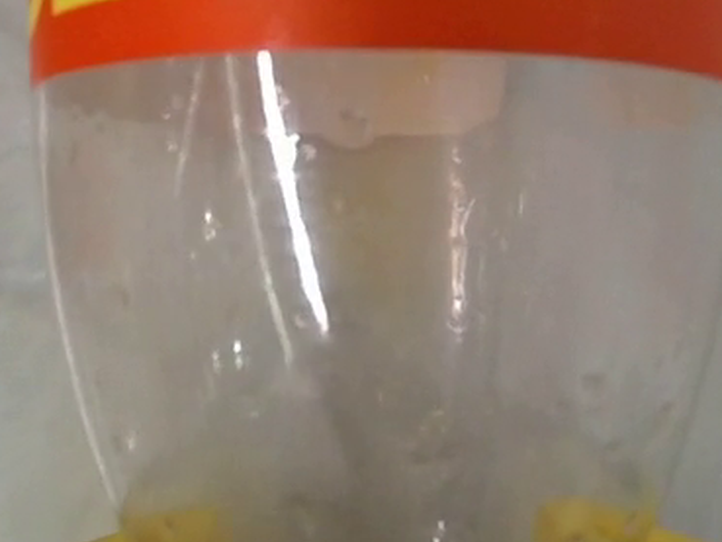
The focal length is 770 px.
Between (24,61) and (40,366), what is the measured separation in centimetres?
3.9

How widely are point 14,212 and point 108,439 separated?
3.1 centimetres

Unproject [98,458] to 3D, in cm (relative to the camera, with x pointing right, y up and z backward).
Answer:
(-3.2, -2.3, -9.5)

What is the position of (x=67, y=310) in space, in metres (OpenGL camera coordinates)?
(-0.038, -0.005, -0.098)

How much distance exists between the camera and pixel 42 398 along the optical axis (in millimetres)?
99

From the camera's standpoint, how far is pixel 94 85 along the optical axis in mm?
94

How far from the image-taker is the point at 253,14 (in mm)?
58

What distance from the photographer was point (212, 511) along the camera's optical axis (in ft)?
0.225

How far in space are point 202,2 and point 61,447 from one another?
6.5 cm

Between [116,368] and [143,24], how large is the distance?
4.8 cm

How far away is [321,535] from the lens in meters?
0.065

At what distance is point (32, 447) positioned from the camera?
9.9cm

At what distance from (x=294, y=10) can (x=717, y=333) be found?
0.085 meters

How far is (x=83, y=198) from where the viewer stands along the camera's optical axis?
9.6 centimetres

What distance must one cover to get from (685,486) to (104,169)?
0.093 m

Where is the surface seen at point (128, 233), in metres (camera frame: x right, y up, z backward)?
(-0.029, 0.005, -0.095)

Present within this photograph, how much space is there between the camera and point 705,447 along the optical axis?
0.114 metres

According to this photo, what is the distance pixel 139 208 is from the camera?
9.5 cm
